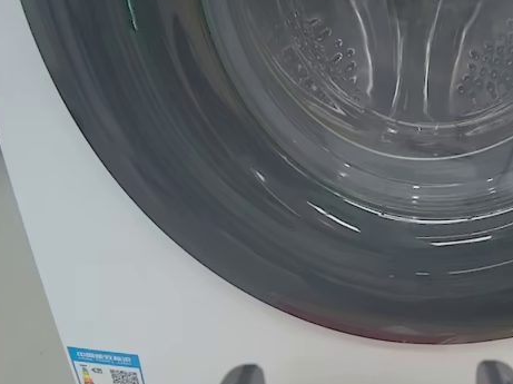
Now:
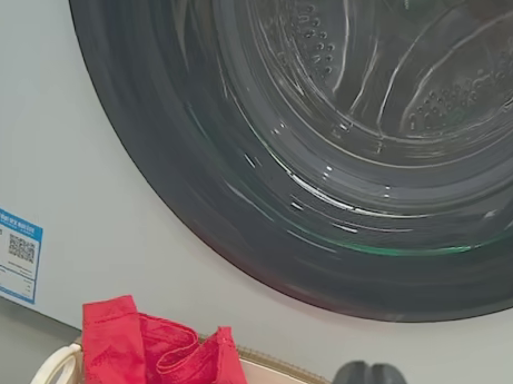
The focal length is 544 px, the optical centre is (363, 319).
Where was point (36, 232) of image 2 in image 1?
[132, 360]
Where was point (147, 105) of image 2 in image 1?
[189, 194]
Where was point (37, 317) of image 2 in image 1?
out of view
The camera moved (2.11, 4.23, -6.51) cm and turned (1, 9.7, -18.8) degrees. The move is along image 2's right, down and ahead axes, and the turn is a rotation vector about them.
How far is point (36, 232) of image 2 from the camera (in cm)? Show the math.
In image 1: (132, 360)
Lens distortion: too large to triangulate
Estimated depth ≈ 49.1 cm
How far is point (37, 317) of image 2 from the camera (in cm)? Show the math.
In image 1: out of view, so can't triangulate
Estimated depth ≈ 57.9 cm
